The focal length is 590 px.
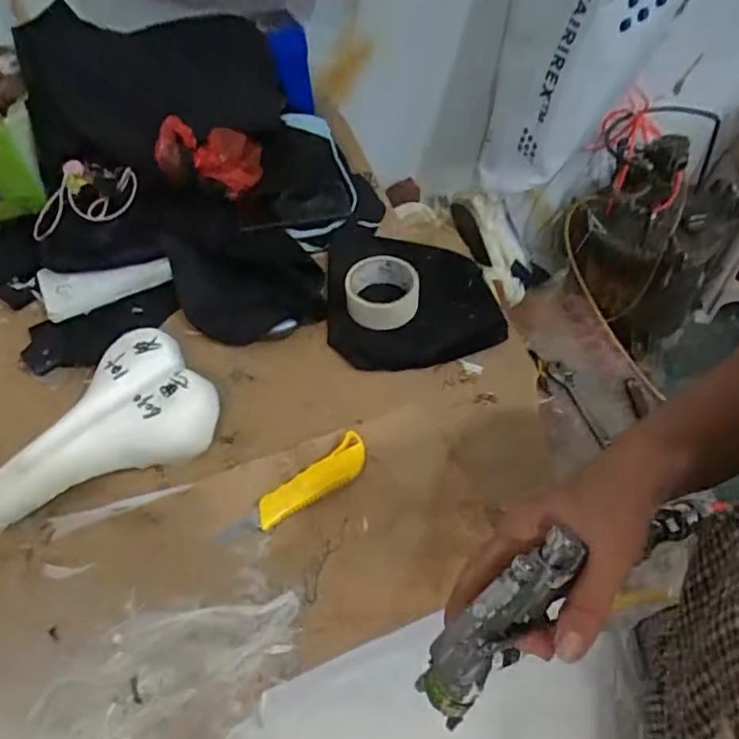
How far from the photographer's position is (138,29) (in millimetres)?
1027

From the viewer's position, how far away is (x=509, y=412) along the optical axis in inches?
26.83

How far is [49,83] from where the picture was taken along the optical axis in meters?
0.825

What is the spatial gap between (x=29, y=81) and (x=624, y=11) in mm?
978

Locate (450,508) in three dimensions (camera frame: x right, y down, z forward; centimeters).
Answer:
(8.3, 14.1, 60.5)

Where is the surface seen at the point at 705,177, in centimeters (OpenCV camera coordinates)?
(94.2, -53.9, 166.8)

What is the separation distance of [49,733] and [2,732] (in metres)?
0.040

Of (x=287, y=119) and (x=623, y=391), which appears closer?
(x=287, y=119)

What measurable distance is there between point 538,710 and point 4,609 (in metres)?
0.492

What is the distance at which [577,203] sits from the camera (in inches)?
59.70

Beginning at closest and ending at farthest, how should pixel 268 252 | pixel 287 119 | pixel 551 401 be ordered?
pixel 268 252, pixel 287 119, pixel 551 401

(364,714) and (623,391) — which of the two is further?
(623,391)

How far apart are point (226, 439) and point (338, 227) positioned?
13.74 inches

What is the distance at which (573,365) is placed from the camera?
61.98 inches

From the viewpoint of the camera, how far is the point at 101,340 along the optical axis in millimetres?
731

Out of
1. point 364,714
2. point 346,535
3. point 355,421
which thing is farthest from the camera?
point 355,421

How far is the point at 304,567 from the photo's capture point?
1.888ft

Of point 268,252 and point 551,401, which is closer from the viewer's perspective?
point 268,252

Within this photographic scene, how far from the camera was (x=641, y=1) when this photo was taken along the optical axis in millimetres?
1061

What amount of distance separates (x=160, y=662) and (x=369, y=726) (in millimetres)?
193

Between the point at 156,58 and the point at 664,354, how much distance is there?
60.61 inches

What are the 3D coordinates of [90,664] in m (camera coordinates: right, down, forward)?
(-0.249, 0.263, 0.530)

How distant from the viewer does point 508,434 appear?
2.255ft
